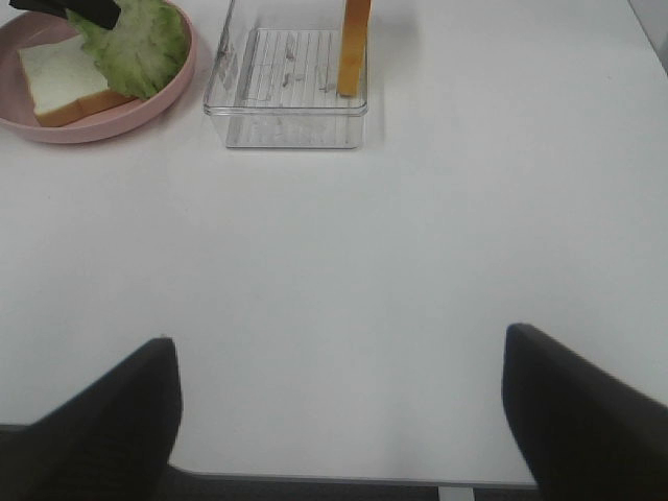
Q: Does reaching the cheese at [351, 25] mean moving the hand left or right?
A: Right.
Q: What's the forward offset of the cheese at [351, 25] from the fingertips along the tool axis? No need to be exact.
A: 0.35m.
